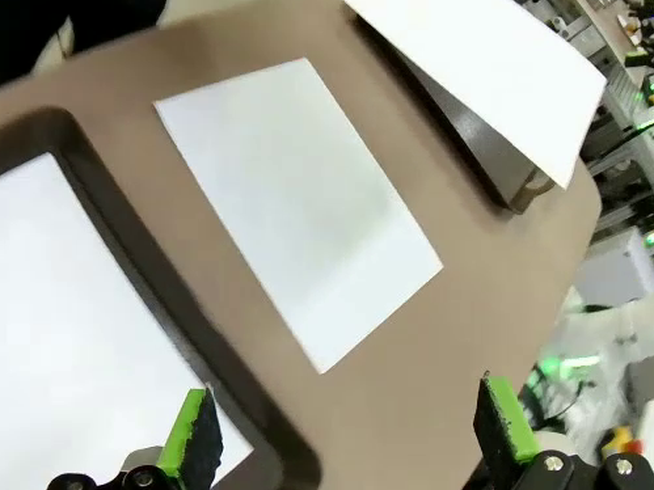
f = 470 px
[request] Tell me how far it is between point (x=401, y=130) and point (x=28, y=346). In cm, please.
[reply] ~48.8 cm.
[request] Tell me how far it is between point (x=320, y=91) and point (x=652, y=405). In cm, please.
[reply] ~112.7 cm.
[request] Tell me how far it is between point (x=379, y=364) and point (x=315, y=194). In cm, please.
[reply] ~18.4 cm.
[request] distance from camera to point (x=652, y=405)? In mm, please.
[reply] ~975 mm.
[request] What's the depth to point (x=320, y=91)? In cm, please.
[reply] ~53.9 cm.
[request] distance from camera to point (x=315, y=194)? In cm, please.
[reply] ~48.1 cm.
